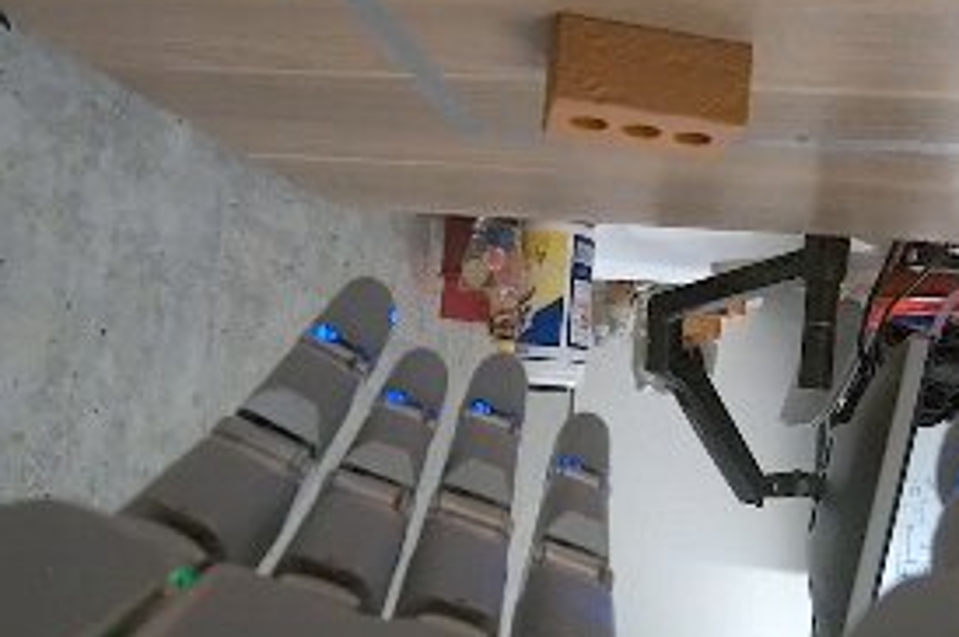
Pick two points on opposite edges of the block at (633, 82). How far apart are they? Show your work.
Real size ≈ 10.1 cm
Opposite edges: (549, 74), (751, 95)
Size in the image = √((751 - 549)² + (95 - 74)²) = 203 px
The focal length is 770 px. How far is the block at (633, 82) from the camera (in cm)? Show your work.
Distance = focal length · real size / size in the image = 770 · 10.1 / 203 = 38.3 cm
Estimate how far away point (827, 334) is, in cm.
81.9
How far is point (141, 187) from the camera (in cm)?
55.1
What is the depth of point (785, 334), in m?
2.403
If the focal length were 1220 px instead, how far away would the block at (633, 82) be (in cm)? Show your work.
Distance = focal length · real size / size in the image = 1220 · 10.1 / 203 = 60.7 cm
